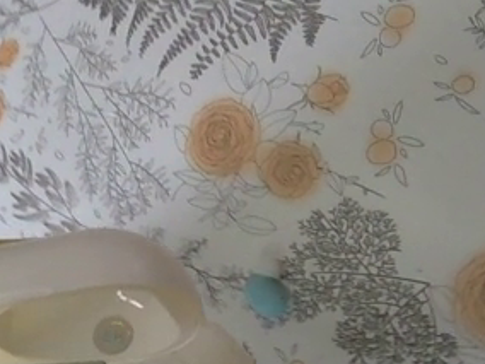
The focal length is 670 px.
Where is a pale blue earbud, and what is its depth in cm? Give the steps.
Position in the image: (267, 296)
Opposite edges: (257, 256), (274, 319)
Size in the image = sqrt((274 - 257)^2 + (319 - 256)^2) = 65 px
Real size: about 3.1 cm
Distance = focal length * real size / size in the image = 670 * 3.1 / 65 = 32.0 cm
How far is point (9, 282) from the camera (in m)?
0.088
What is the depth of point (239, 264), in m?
0.320
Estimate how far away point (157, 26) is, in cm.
37.0
